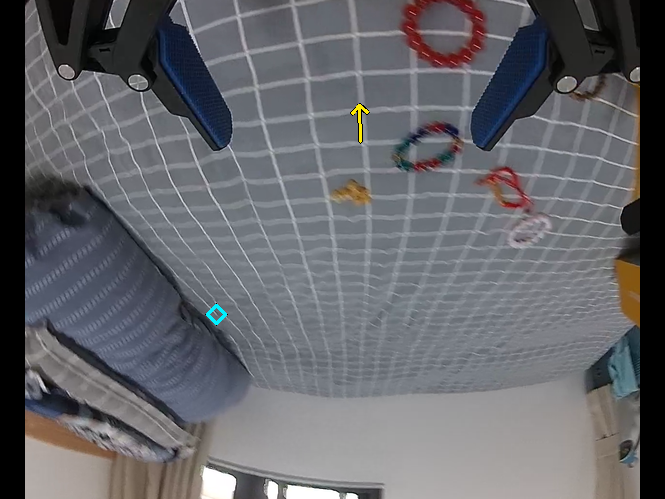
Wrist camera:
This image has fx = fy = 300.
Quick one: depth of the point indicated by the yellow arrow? Looking through the camera, the point indicated by the yellow arrow is about 10.0 in away.
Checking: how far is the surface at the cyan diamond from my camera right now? The distance from the camera to the surface at the cyan diamond is 28.8 in.
